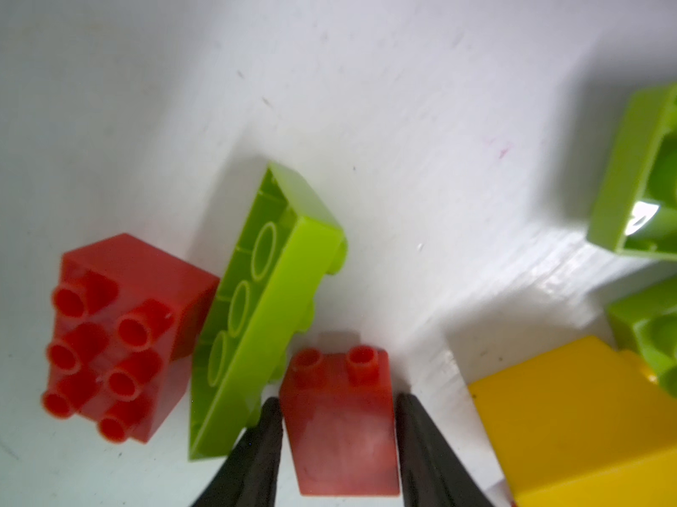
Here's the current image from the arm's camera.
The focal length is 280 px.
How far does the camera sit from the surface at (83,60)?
73 millimeters
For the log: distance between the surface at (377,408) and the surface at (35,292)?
118 millimeters
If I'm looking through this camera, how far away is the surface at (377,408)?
79 millimeters
